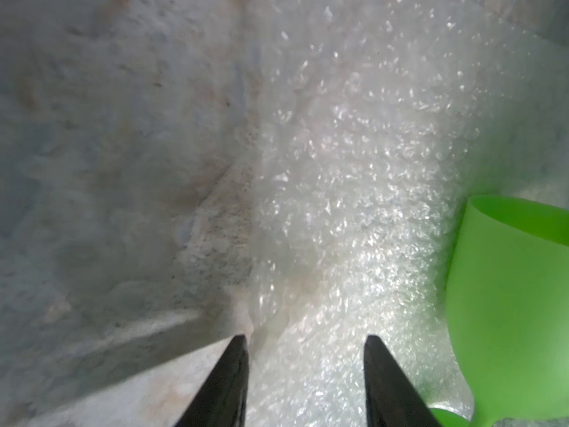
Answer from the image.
Question: Give the two-axis move, ignoring depth, that centers the gripper on the wrap at (341,156). Measure in cm.
Answer: 1.4 cm to the right / 5.3 cm up

Question: find the forward offset of the wrap at (341,156) from the fingertips along the approach axis
Measure in cm.
Answer: 3.5 cm

